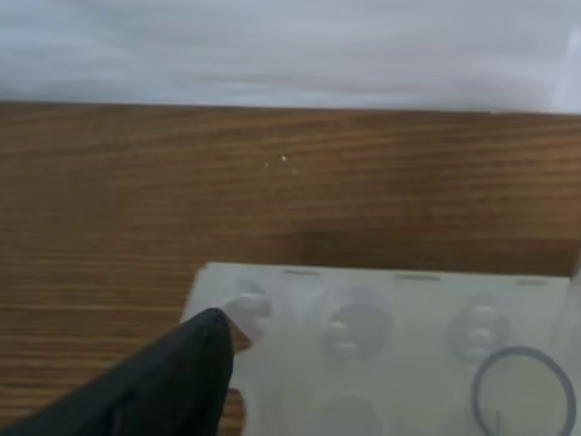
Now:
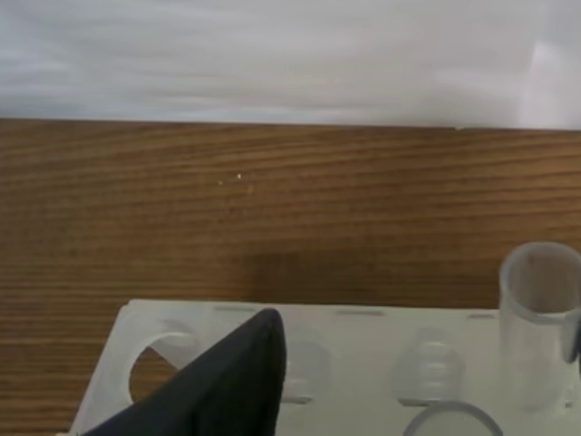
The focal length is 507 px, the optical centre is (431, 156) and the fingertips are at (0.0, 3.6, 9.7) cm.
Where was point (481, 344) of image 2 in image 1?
[528, 311]
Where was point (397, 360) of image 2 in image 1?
[450, 324]
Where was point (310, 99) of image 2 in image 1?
[350, 84]
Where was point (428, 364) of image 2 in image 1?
[476, 331]
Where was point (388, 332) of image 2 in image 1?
[443, 296]
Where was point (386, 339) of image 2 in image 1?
[441, 304]
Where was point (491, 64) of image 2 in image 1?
[525, 51]
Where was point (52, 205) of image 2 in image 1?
[112, 184]
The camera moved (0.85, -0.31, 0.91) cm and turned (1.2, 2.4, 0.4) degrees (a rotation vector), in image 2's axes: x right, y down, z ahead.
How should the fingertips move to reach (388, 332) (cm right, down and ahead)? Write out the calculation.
In image 1: (443, 296)
Lens distortion: small
With the camera's turn undone = (443, 296) rotated by (-1.2, -2.4, -0.4) degrees = (423, 307)
Parallax in x = 423 - 388 = 35 px
Pixels from centre = 423 - 431 = -8 px
Depth = (focal length * move right - pixels from centre * move ahead) / parallax = (507 * 0.85 - (-8) * 0.91) / 35 = (430.95 - (-7.28)) / 35 = 438.23 / 35 = 12.5 cm
Right of the camera = (x - centre x) * depth / focal length = (388 - 431) * 12.5 / 507 = -1.1 cm
Down from the camera = (y - centre y) * depth / focal length = (332 - 156) * 12.5 / 507 = 4.3 cm
Offset = (right, down, depth) - fingertips = (-1.1, 4.3, 12.5) - (0.0, 3.6, 9.7) = (-1.1, 0.7, 2.8) cm
Between the fingers? no
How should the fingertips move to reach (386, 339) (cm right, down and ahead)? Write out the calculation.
In image 1: (441, 304)
Lens distortion: small
With the camera's turn undone = (441, 304) rotated by (-1.2, -2.4, -0.4) degrees = (421, 316)
Parallax in x = 421 - 386 = 35 px
Pixels from centre = 421 - 431 = -10 px
Depth = (focal length * move right - pixels from centre * move ahead) / parallax = (507 * 0.85 - (-10) * 0.91) / 35 = (430.95 - (-9.1)) / 35 = 440.05 / 35 = 12.6 cm
Right of the camera = (x - centre x) * depth / focal length = (386 - 431) * 12.6 / 507 = -1.1 cm
Down from the camera = (y - centre y) * depth / focal length = (339 - 156) * 12.6 / 507 = 4.5 cm
Offset = (right, down, depth) - fingertips = (-1.1, 4.5, 12.6) - (0.0, 3.6, 9.7) = (-1.1, 0.9, 2.9) cm
Between the fingers? no
